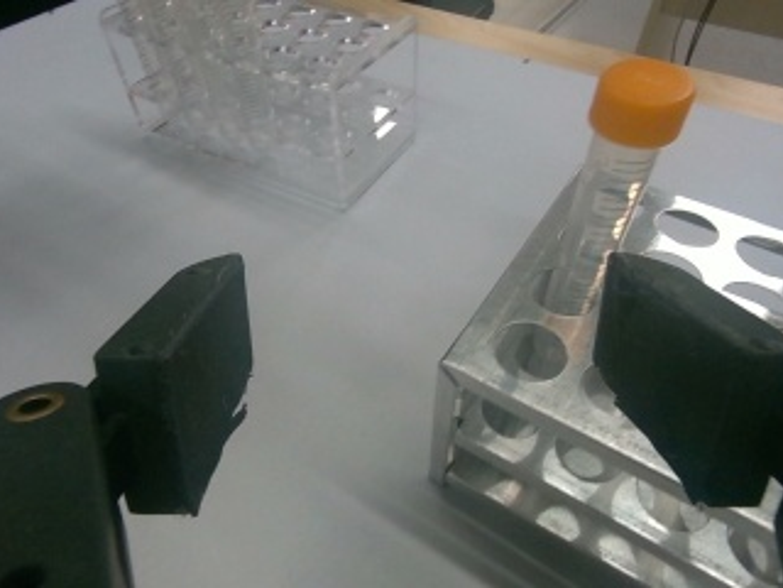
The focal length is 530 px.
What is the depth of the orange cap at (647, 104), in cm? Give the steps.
Physical size ~ 2.0 cm
Endpoints: (597, 87), (685, 117)
Apparent size = sqrt((685 - 597)**2 + (117 - 87)**2) = 93 px
Depth = focal length * physical size / apparent size = 530 * 2.0 / 93 = 11.4 cm
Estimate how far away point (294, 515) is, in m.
0.181
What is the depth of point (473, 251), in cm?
26.5
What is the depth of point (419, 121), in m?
0.346
